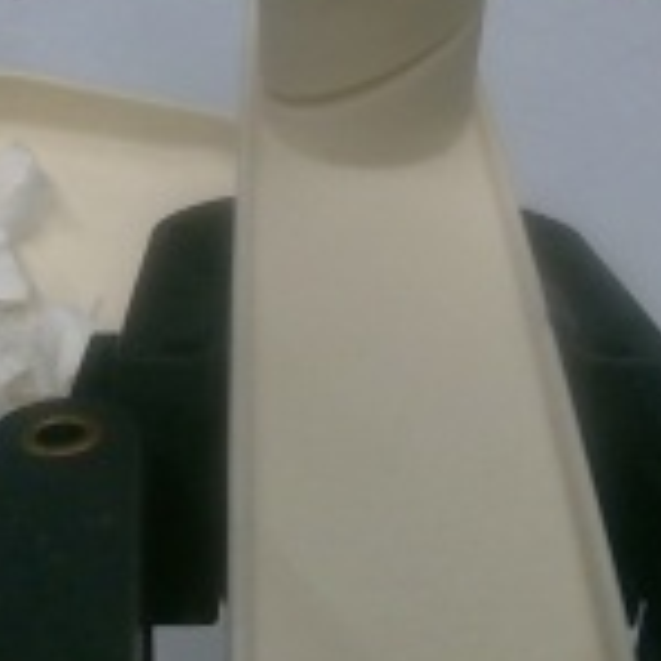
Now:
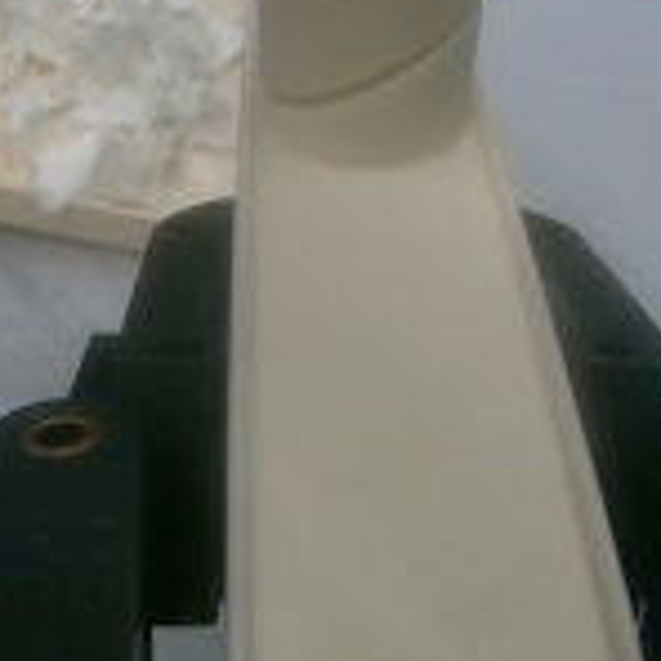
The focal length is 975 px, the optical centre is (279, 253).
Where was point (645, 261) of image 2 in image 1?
hidden
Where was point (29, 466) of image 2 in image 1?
on the gripper
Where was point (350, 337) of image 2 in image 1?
moved
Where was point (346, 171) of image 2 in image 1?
moved
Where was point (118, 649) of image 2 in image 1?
on the gripper
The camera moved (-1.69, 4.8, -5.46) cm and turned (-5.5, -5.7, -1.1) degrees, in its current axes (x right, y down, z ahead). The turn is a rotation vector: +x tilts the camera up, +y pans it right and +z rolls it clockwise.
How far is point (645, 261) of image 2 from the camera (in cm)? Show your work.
Same point in image 1: hidden, so can't triangulate
Estimated depth ~ 24.6 cm
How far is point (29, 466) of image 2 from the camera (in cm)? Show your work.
Same point in image 1: it moves with the camera, so can't triangulate
Estimated depth ~ 6.8 cm
